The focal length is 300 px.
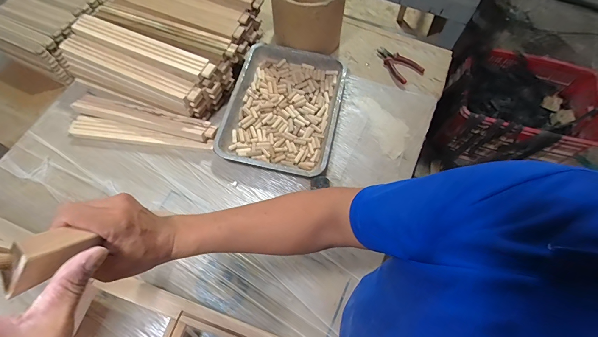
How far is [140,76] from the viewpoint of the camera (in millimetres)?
754

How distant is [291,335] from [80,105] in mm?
799

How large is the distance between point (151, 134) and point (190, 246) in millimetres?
529

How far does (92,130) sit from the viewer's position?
2.661 feet

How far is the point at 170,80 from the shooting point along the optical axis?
29.53 inches

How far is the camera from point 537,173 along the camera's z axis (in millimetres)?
233

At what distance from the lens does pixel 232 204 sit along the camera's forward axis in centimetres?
75.8

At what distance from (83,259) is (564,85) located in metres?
2.05

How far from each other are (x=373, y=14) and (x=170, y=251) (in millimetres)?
1596

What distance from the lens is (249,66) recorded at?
2.874 ft

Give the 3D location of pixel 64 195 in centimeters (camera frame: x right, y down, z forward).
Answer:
(-59.4, 6.7, 76.0)

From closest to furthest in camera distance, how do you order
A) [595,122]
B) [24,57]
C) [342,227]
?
[342,227], [595,122], [24,57]

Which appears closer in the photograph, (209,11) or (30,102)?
(209,11)

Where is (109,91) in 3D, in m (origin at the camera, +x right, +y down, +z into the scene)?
(-0.535, -0.216, 0.849)

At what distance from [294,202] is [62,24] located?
183.4 centimetres

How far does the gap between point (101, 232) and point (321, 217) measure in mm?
246

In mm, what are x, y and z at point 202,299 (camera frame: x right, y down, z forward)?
(-215, 290, 669)

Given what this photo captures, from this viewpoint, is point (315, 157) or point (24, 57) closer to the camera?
point (315, 157)

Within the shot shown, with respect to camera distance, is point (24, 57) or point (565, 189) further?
point (24, 57)

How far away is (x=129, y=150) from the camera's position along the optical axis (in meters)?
0.80

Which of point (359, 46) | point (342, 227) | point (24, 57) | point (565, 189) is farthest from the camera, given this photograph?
point (24, 57)

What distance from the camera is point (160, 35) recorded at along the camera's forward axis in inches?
30.89

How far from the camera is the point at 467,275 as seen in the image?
230mm
